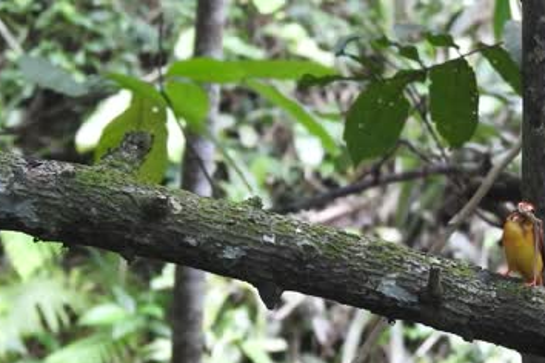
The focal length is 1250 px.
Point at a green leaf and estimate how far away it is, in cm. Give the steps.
Location: (245, 69)
Endpoints: (168, 69), (333, 69)
Size in the image = 333 − 168 = 165 px
Actual size ≈ 19.0 cm
Distance from the camera = focal length × actual size / size in the image = 1250 × 19.0 / 165 = 143.9 cm
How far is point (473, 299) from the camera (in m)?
0.946
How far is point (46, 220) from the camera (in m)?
0.898
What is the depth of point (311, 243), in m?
0.931
